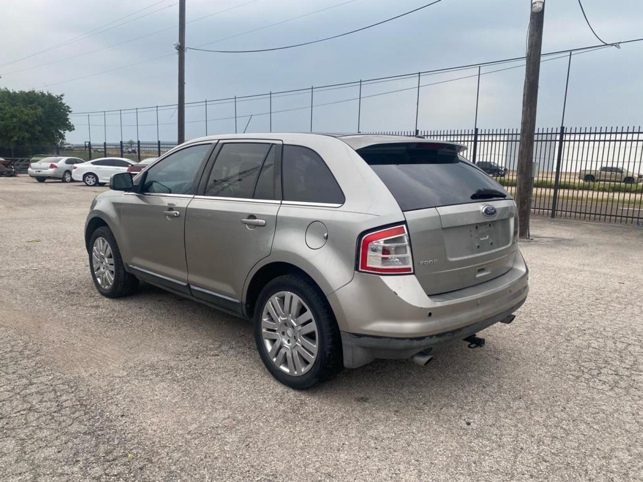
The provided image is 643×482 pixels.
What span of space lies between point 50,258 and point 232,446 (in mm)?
5820

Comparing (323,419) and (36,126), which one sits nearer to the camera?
(323,419)

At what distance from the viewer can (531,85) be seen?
32.1 ft

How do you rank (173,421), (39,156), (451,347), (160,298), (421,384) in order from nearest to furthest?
(173,421)
(421,384)
(451,347)
(160,298)
(39,156)

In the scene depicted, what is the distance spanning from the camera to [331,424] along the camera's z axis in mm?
3024

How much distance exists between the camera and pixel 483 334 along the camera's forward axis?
4.54m

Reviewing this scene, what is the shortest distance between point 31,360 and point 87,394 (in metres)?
0.84

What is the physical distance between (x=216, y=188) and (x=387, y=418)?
7.07 ft

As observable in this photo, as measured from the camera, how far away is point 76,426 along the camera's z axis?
2940mm

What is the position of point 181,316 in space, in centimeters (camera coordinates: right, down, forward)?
(-134, 73, 489)

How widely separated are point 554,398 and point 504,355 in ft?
2.36

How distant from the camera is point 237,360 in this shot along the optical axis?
3902 millimetres

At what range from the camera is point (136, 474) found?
2.53m

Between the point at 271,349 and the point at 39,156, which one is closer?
the point at 271,349

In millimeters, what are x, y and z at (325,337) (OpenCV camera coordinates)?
(22, 591, 3119)

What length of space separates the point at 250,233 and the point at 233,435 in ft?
4.43

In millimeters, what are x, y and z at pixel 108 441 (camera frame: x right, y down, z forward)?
(-1169, 1104, 2805)

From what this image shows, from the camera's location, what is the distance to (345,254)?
9.87 feet

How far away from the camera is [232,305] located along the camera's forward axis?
12.6 feet

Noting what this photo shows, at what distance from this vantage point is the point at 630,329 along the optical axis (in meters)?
4.69

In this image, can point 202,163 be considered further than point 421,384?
Yes

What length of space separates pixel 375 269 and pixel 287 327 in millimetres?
820

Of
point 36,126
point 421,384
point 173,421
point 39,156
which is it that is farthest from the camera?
point 36,126
